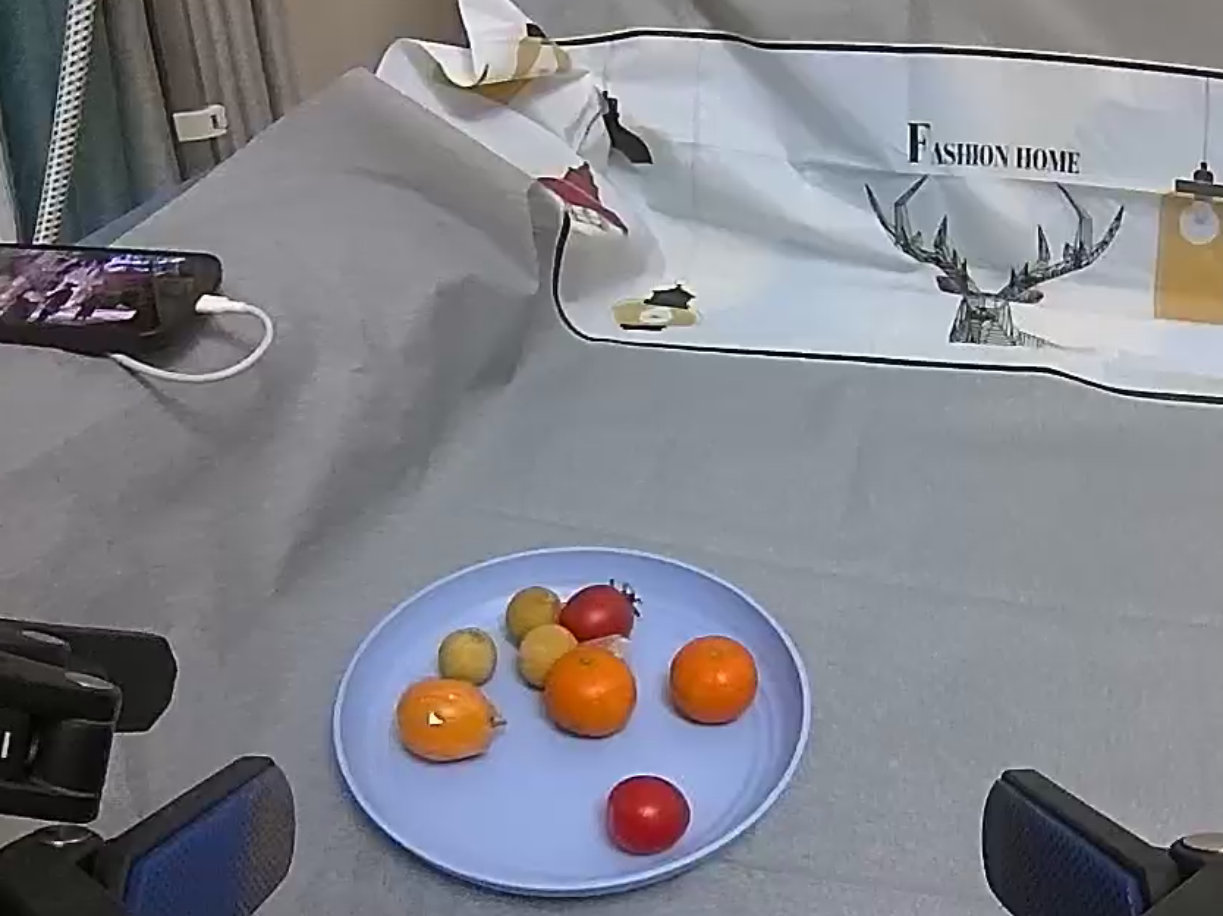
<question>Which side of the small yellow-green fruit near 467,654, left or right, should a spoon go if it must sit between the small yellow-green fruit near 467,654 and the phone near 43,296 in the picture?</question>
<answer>left</answer>
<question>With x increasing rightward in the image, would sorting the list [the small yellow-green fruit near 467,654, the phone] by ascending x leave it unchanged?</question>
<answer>no</answer>
